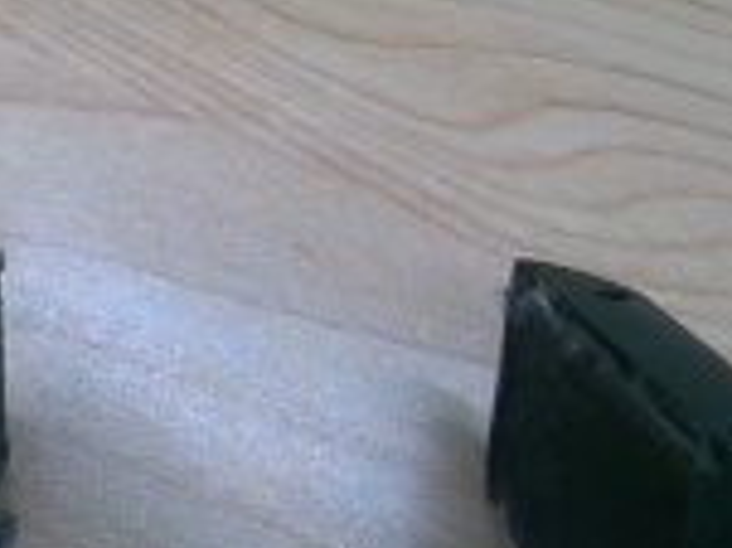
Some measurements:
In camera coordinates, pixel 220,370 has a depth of 11.2 cm.
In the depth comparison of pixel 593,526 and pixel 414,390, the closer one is pixel 593,526.
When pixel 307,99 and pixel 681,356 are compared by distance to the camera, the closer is pixel 681,356.
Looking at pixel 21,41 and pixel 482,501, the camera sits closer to pixel 482,501.
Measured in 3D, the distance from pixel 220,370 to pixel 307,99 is 4.0 cm.
